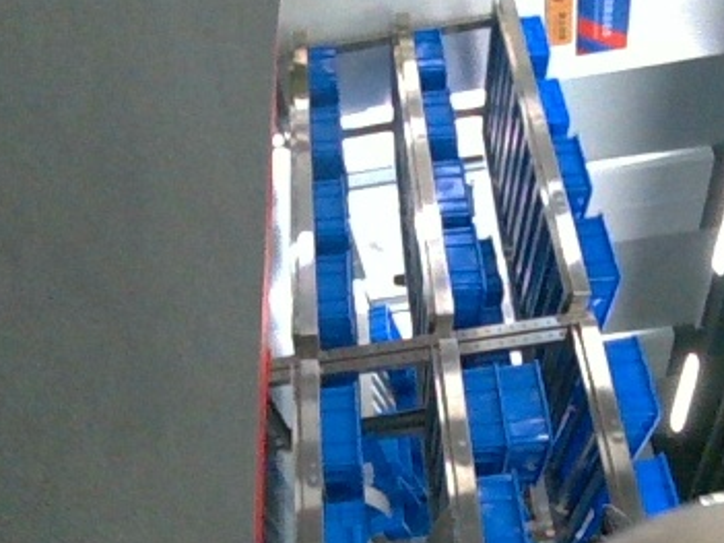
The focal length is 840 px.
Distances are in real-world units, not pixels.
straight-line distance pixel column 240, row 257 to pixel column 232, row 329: 9 cm.
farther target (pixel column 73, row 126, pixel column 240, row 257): Pixel column 240, row 257.
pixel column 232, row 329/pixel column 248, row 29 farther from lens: Pixel column 248, row 29.
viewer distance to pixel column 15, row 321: 36 cm.
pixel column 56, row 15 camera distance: 46 cm.
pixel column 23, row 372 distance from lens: 36 cm.
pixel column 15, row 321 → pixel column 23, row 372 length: 2 cm.
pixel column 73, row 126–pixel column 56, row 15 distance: 6 cm.
